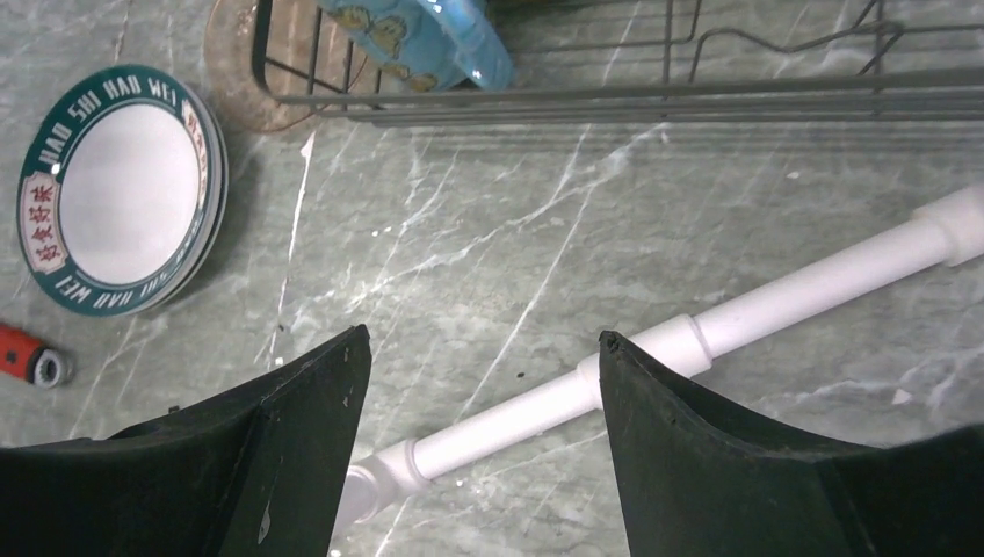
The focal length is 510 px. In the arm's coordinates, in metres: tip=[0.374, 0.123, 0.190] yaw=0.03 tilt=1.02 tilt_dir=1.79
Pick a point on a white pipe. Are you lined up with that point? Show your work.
White pipe: at (941, 238)
Going straight down, the gripper lands at: (576, 338)
Offset right in the image ≈ 0.187 m
Offset up in the image ≈ 0.049 m
Image right, in the arm's axes = (cos(yaw), sin(yaw)) = (cos(0.03), sin(0.03)) = (1.000, 0.030)
Image up, in the arm's axes = (-sin(yaw), cos(yaw)) = (-0.030, 1.000)
Move = offset right × image right + offset up × image up = 0.187 × (1.000, 0.030) + 0.049 × (-0.030, 1.000) = (0.186, 0.055) m
Goal = tip + move = (0.374, 0.123) + (0.186, 0.055) = (0.560, 0.178) m
Distance to move = √(0.186² + 0.055²) = 0.194 m
Lined up (within 0.02 m)? 0.194 ≥ 0.02, so no
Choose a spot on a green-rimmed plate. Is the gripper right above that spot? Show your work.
Green-rimmed plate: at (121, 190)
Going straight down, the gripper lands at: (576, 338)
Offset right in the image ≈ -0.369 m
Offset up in the image ≈ 0.119 m
Image right, in the arm's axes = (cos(yaw), sin(yaw)) = (cos(0.03), sin(0.03)) = (1.000, 0.030)
Image up, in the arm's axes = (-sin(yaw), cos(yaw)) = (-0.030, 1.000)
Move = offset right × image right + offset up × image up = -0.369 × (1.000, 0.030) + 0.119 × (-0.030, 1.000) = (-0.373, 0.108) m
Goal = tip + move = (0.374, 0.123) + (-0.373, 0.108) = (0.001, 0.231) m
Distance to move = √((-0.373)² + 0.108²) = 0.388 m
Lined up (within 0.02 m)? 0.388 ≥ 0.02, so no
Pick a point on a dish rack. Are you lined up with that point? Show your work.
Dish rack: at (623, 60)
Going straight down, the gripper lands at: (576, 338)
Offset right in the image ≈ 0.034 m
Offset up in the image ≈ 0.179 m
Image right, in the arm's axes = (cos(yaw), sin(yaw)) = (cos(0.03), sin(0.03)) = (1.000, 0.030)
Image up, in the arm's axes = (-sin(yaw), cos(yaw)) = (-0.030, 1.000)
Move = offset right × image right + offset up × image up = 0.034 × (1.000, 0.030) + 0.179 × (-0.030, 1.000) = (0.029, 0.180) m
Goal = tip + move = (0.374, 0.123) + (0.029, 0.180) = (0.403, 0.303) m
Distance to move = √(0.029² + 0.180²) = 0.182 m
Lined up (within 0.02 m)? 0.182 ≥ 0.02, so no
